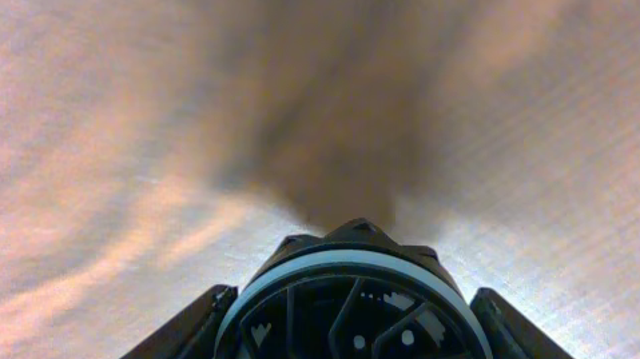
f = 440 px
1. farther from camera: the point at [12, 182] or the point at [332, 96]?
the point at [12, 182]
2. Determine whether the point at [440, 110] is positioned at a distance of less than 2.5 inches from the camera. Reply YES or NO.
NO
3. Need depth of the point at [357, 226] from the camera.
5.1 inches
